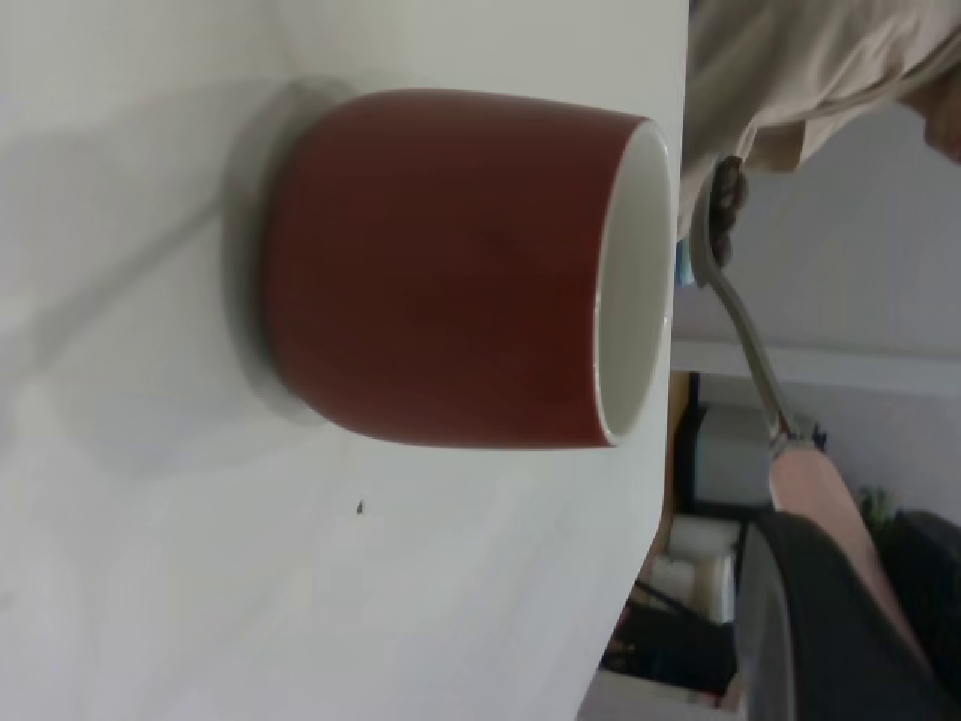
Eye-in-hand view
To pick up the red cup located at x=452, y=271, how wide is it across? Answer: 11.4 cm
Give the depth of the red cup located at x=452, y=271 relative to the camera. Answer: 19.6 cm
